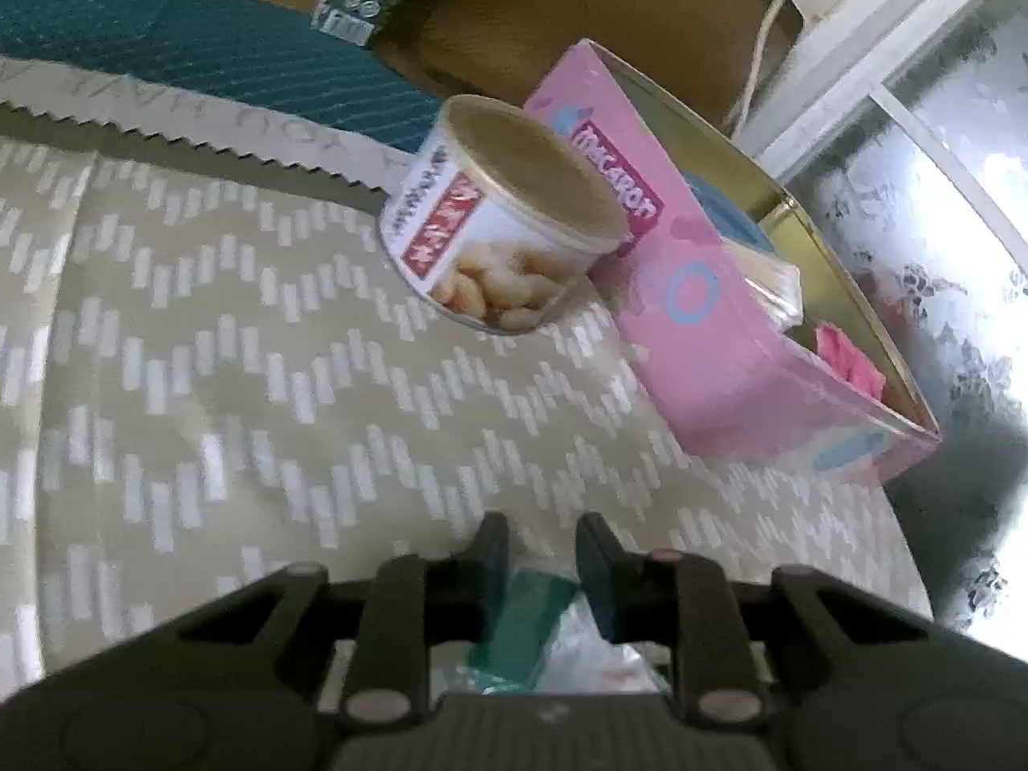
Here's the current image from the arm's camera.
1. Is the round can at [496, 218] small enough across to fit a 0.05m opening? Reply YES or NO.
NO.
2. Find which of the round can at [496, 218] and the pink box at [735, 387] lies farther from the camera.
The pink box.
